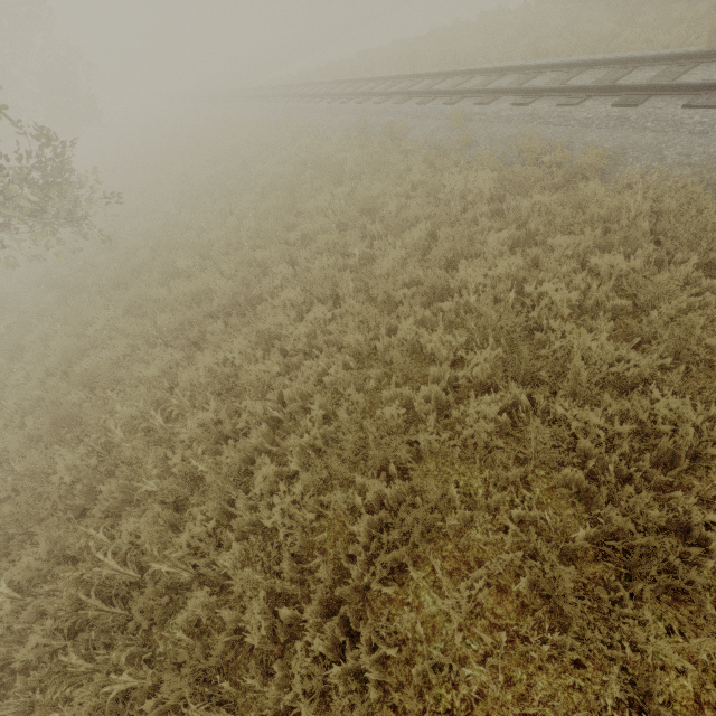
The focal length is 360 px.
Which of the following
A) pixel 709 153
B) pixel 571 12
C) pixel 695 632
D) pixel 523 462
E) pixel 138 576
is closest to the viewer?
pixel 695 632

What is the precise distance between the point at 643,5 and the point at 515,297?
596 inches

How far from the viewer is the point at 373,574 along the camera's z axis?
3.49 m

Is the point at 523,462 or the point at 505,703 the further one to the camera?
the point at 523,462

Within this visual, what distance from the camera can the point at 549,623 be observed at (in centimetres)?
288

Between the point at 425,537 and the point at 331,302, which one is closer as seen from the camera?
the point at 425,537

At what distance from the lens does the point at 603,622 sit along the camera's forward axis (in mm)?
2795

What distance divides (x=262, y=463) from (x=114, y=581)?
196 centimetres

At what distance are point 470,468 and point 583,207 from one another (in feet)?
14.3

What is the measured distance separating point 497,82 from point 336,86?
9.94m

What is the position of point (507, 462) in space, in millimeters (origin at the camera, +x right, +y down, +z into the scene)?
(1579, 1106, 3785)

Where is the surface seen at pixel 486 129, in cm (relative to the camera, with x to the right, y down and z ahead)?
(311, -556, 870)

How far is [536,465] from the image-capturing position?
12.2ft

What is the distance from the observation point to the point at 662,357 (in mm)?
3758

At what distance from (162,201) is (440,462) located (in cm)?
1511

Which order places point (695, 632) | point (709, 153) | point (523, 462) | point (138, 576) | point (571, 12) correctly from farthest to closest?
point (571, 12)
point (709, 153)
point (138, 576)
point (523, 462)
point (695, 632)

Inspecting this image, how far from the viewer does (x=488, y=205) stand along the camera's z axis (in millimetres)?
7363

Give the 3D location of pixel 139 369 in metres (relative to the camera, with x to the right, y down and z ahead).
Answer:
(-3.88, 0.21, 6.35)

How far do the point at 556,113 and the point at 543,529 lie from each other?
8607mm

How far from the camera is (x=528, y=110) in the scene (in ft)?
27.3

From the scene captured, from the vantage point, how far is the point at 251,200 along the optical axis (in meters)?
10.8

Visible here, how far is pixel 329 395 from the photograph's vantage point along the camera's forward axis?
4.70 metres

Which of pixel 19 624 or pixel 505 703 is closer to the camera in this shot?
pixel 505 703
